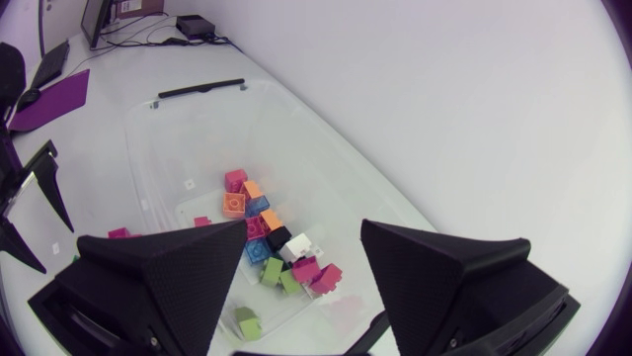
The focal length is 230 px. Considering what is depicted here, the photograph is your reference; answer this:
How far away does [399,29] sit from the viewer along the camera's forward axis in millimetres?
372

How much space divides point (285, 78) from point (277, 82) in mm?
27

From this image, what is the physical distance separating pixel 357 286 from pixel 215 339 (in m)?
0.225

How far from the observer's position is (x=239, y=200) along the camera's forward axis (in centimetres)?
32.8

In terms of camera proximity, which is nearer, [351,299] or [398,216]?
[351,299]

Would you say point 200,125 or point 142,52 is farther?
point 142,52

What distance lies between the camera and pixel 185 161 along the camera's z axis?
1.177 feet

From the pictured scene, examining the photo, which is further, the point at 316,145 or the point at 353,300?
the point at 316,145

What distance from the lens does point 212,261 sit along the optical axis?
71mm

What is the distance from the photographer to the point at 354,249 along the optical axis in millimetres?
356

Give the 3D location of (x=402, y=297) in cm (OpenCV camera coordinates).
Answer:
(3.5, 4.7, 6.7)

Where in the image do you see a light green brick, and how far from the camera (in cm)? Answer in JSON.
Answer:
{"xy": [247, 321], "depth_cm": 19.7}

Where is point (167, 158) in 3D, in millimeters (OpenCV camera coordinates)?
(-251, -14, 349)

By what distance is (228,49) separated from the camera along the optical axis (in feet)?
2.366

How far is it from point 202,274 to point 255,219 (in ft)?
0.826

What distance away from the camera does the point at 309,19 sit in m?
0.508

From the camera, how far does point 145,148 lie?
0.343m

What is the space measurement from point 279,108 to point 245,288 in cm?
43.0
